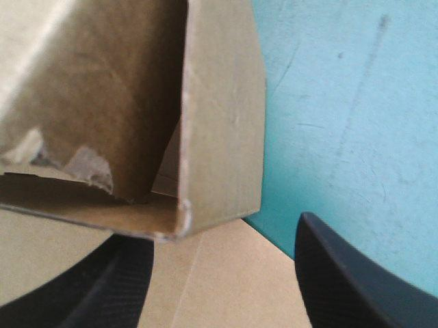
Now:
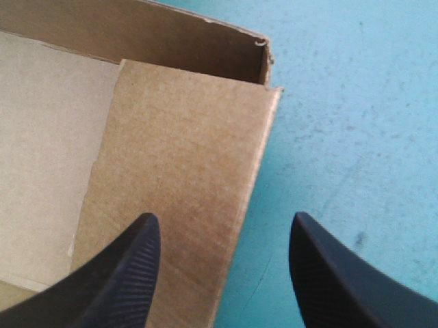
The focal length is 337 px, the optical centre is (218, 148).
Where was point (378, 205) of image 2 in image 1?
out of view
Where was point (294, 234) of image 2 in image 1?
on the gripper
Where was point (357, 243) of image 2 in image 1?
[380, 26]
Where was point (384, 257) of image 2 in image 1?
[408, 38]
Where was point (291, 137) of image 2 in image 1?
out of view
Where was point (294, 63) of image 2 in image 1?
out of view
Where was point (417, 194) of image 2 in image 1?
out of view
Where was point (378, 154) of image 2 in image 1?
out of view
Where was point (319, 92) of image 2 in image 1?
out of view
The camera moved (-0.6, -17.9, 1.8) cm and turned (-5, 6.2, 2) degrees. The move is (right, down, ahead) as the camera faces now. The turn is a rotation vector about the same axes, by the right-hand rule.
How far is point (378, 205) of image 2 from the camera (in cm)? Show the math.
In image 1: out of view, so can't triangulate
Depth by eye ≈ 23.2 cm
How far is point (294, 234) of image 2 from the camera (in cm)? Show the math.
In image 1: it moves with the camera, so can't triangulate
Depth by eye ≈ 11.1 cm
